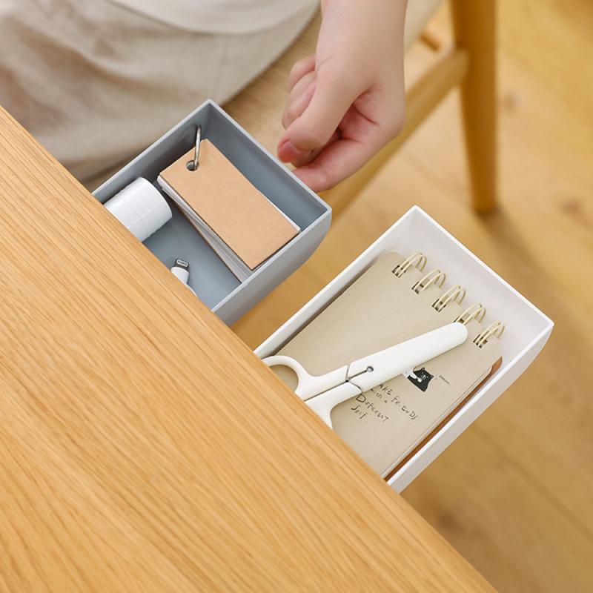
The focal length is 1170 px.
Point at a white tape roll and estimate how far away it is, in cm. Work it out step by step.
Pixel: (140, 208)
Edges: (116, 193), (164, 223)
Size in pixels = sqrt((164 - 116)**2 + (223 - 193)**2) = 57 px
Actual size ~ 3.2 cm
Distance from the camera = focal length * actual size / size in pixels = 1170 * 3.2 / 57 = 65.7 cm
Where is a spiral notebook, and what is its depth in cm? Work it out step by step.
Pixel: (387, 325)
Edges: (369, 463), (422, 256)
Size in pixels = sqrt((422 - 369)**2 + (463 - 256)**2) = 214 px
Actual size ~ 11.6 cm
Distance from the camera = focal length * actual size / size in pixels = 1170 * 11.6 / 214 = 63.4 cm
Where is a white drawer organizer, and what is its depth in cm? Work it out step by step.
Pixel: (478, 290)
Edges: (362, 253), (511, 382)
Size in pixels = sqrt((511 - 362)**2 + (382 - 253)**2) = 197 px
Actual size ~ 11.1 cm
Distance from the camera = focal length * actual size / size in pixels = 1170 * 11.1 / 197 = 65.9 cm
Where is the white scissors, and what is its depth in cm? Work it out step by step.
Pixel: (369, 368)
Edges: (295, 392), (467, 336)
Size in pixels = sqrt((467 - 295)**2 + (392 - 336)**2) = 181 px
Actual size ~ 9.5 cm
Distance from the camera = focal length * actual size / size in pixels = 1170 * 9.5 / 181 = 61.4 cm
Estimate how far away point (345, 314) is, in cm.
64.6
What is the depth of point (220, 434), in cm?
49.9
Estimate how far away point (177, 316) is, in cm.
51.7
